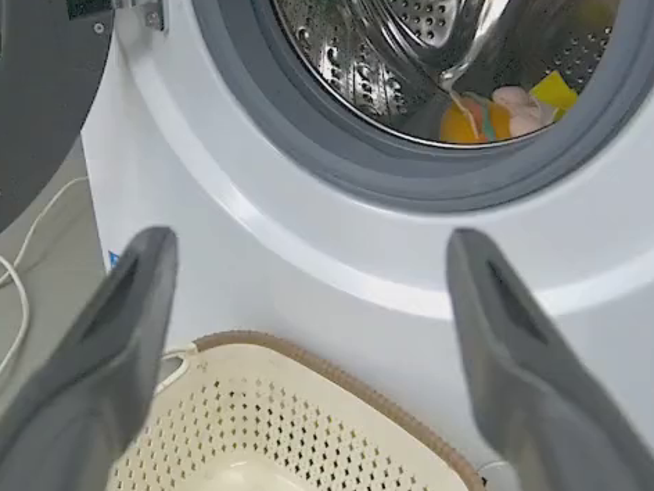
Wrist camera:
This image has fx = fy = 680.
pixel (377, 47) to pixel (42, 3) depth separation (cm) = 36.9
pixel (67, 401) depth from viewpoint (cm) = 7.7
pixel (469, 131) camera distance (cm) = 66.1
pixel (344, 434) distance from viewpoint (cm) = 61.1
